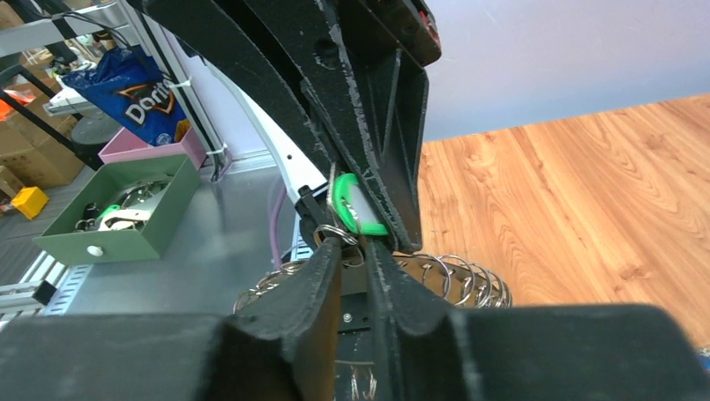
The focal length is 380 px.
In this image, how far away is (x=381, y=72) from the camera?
15.0cm

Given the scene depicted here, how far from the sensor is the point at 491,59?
63.2cm

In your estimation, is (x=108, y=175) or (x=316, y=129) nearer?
(x=316, y=129)

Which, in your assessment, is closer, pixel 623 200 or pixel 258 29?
pixel 258 29

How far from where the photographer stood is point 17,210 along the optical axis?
7.779 feet

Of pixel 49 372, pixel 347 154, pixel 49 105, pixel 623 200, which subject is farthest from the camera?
pixel 49 105

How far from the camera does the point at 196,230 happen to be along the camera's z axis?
622 millimetres

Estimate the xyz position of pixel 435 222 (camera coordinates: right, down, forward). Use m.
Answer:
(0.115, 0.032, 0.541)

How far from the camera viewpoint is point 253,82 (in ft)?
0.42

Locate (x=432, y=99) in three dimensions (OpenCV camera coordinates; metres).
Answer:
(0.140, -0.182, 0.679)

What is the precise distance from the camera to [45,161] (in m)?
2.36

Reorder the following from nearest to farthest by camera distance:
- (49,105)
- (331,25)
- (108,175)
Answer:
(331,25)
(108,175)
(49,105)

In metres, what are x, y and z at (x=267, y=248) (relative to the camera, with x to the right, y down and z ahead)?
(-0.129, 0.071, 0.564)

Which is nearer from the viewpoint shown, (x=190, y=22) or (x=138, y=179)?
(x=190, y=22)

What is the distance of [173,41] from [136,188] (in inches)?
11.37

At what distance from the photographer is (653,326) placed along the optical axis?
32 mm

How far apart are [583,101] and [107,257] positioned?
854mm

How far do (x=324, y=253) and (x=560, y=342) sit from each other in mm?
92

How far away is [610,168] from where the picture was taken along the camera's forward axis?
0.55 m

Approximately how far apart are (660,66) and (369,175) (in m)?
0.76

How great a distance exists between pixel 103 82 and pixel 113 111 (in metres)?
0.05

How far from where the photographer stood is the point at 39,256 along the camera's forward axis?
65.1cm

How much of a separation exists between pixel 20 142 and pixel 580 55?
290.6cm
